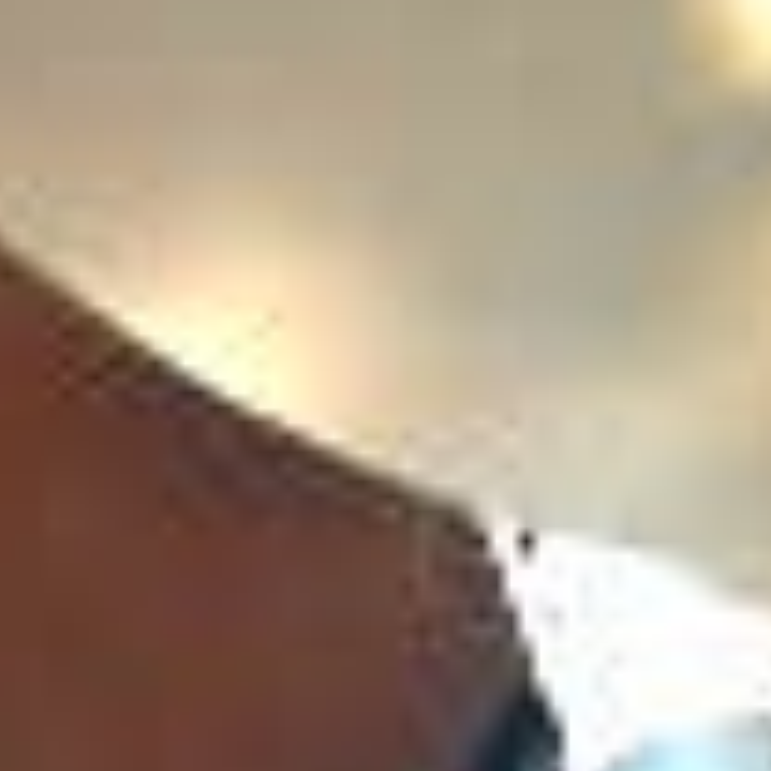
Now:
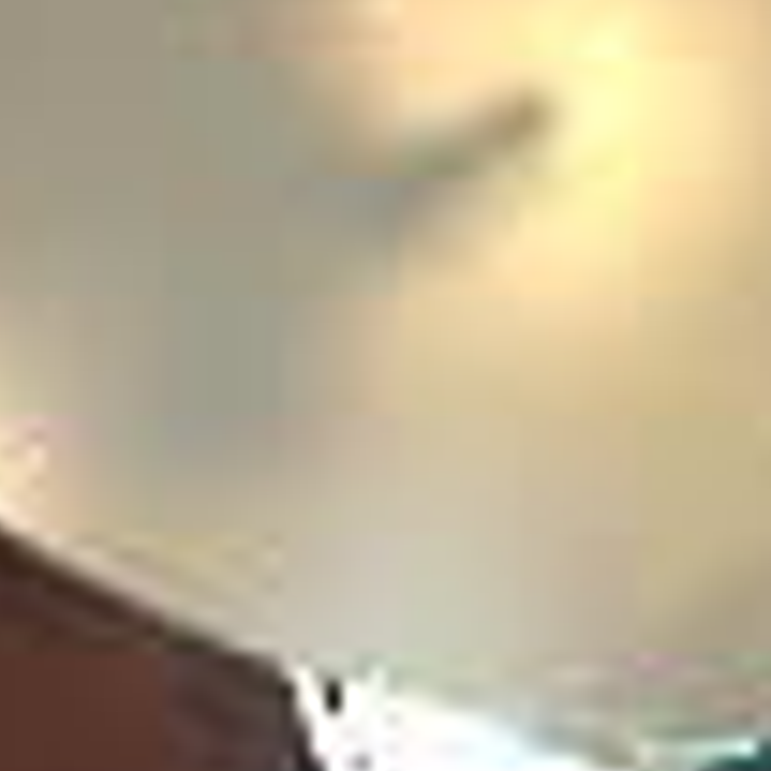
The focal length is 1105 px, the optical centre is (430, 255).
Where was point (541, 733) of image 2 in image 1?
[730, 584]
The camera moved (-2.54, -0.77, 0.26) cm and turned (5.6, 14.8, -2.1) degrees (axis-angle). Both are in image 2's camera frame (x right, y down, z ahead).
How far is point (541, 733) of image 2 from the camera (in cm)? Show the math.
In image 1: (730, 584)
Lens distortion: too large to triangulate
Depth ≈ 32.2 cm
